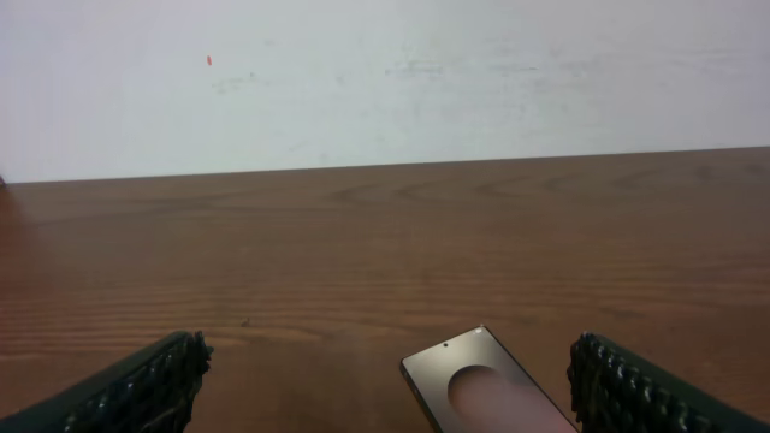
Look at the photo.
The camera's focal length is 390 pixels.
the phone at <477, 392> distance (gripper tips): 19.8 centimetres
